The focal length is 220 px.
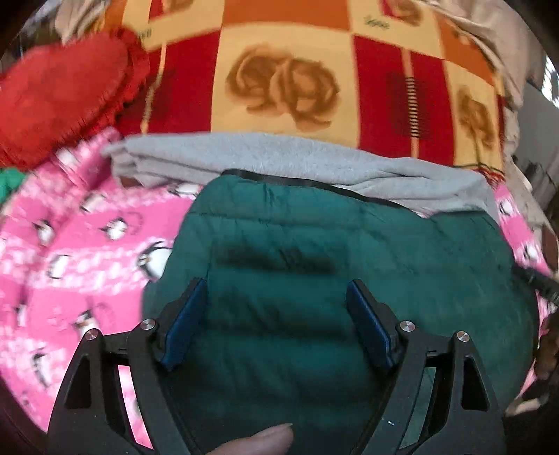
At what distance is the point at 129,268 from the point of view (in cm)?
18.6

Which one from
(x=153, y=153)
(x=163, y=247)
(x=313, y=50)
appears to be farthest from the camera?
(x=313, y=50)

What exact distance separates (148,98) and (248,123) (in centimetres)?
22.1

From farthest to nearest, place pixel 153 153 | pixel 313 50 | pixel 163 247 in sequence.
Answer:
1. pixel 313 50
2. pixel 153 153
3. pixel 163 247

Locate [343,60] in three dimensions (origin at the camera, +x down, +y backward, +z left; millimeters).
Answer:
(-322, -303, -128)

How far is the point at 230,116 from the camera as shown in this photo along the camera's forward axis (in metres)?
0.34

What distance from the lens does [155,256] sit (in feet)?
0.65

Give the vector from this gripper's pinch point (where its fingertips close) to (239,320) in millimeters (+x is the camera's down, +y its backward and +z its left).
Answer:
(14, 21, 20)

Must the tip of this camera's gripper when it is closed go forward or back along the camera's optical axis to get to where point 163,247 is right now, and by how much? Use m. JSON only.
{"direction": "forward", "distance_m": 0.078}

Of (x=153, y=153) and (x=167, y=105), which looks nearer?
(x=153, y=153)

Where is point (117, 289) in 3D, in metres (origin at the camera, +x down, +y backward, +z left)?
(0.061, -0.170, 0.162)

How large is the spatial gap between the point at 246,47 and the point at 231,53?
0.101ft

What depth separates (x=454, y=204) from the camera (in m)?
0.31

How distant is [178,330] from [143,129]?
404 millimetres

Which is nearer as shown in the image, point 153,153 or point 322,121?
point 153,153

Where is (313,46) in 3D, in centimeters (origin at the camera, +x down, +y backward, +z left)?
(-34.3, -29.3, -6.9)

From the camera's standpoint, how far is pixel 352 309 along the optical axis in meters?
0.10

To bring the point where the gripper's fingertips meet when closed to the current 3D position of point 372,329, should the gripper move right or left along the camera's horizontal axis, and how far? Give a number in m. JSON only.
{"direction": "right", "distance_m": 0.042}

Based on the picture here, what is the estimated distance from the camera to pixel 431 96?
0.32 meters

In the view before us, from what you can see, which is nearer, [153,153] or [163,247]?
[163,247]

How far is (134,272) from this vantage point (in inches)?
7.14

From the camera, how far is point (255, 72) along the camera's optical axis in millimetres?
311

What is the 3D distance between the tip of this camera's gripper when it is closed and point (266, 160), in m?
0.23

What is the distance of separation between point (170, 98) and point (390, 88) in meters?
0.43

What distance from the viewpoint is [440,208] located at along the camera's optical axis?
0.31 metres

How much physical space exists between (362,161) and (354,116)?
4.06 inches

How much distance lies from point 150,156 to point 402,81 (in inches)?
19.62
